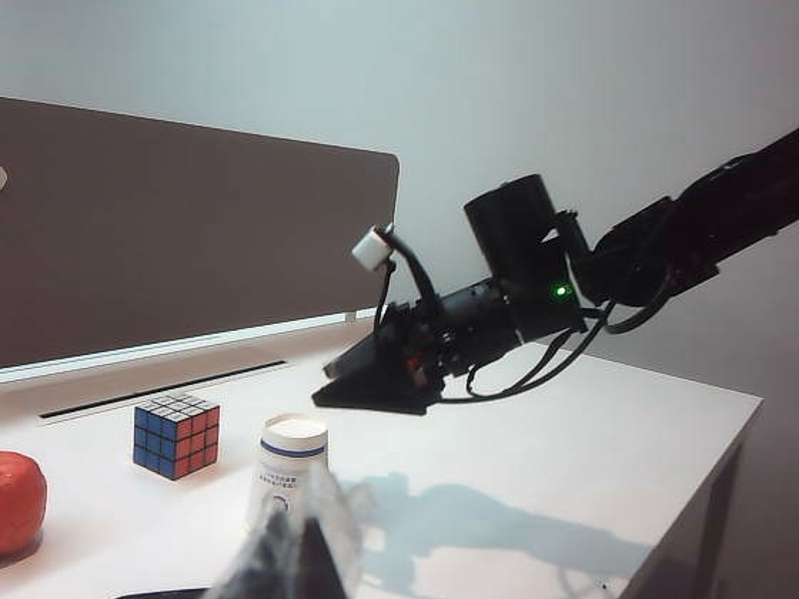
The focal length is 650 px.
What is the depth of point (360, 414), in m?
0.810
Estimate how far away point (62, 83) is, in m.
2.206
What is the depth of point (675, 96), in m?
1.257
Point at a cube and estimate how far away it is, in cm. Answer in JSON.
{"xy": [176, 427], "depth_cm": 59.4}
